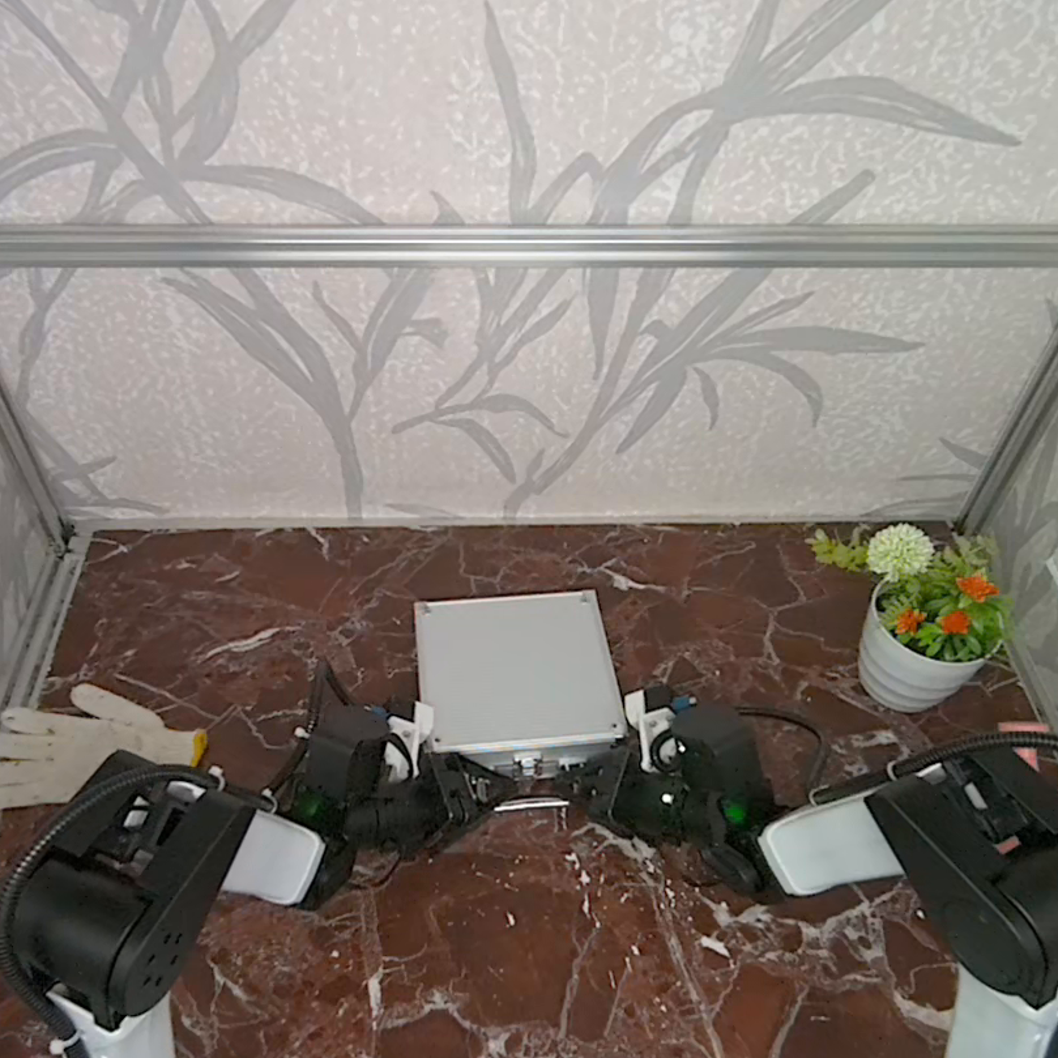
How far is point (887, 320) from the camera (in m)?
1.06
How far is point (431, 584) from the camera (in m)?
1.18
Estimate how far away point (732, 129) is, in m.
0.90
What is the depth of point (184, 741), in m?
1.02
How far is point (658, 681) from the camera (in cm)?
108.3
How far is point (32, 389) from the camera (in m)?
1.11
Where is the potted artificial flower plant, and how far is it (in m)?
(938, 615), 0.942 m
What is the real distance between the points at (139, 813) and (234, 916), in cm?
37.1
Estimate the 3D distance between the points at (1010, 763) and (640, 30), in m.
0.67
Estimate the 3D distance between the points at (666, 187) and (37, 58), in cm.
58.6
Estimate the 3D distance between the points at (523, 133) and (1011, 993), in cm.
79.6
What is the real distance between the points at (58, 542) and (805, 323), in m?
0.95
